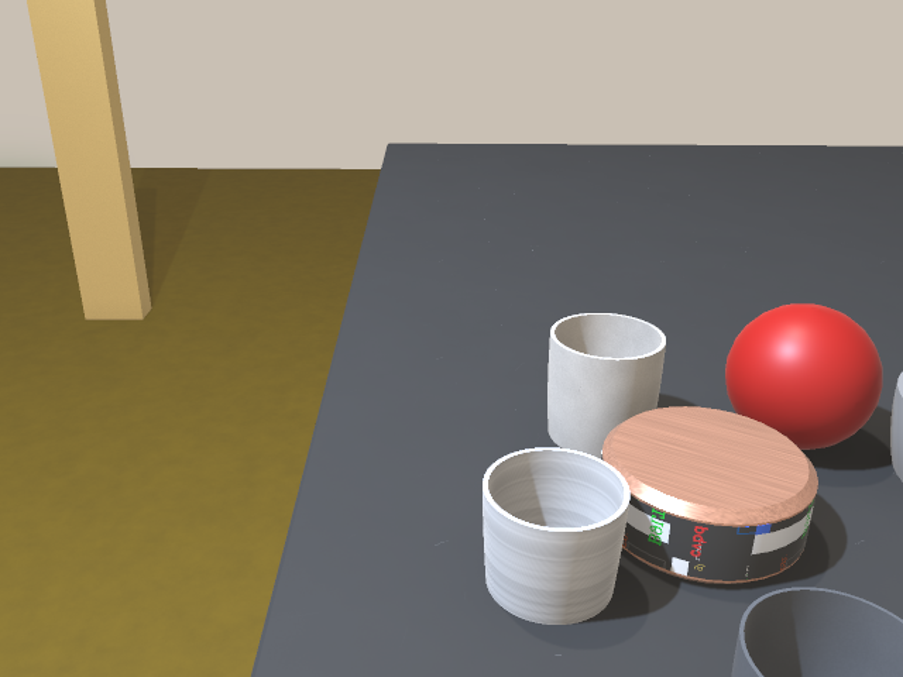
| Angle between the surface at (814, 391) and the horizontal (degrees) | 76 |
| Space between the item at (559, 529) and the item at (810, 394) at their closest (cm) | 10.6 |
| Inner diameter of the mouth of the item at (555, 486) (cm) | 5.0 |
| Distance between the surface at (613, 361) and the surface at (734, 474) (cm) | 7.6 |
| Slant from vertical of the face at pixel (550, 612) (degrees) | 4 |
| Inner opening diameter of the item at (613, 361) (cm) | 5.1 |
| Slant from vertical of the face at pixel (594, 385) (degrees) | 1 |
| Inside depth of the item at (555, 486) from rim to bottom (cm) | 4.0 |
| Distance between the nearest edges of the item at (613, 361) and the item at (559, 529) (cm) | 6.2 |
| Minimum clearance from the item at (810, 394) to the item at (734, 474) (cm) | 1.6 |
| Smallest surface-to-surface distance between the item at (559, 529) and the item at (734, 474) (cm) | 0.7 |
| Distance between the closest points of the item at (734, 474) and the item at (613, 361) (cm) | 1.1 |
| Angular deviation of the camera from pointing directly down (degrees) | 65 |
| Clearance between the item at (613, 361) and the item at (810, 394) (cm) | 3.2 |
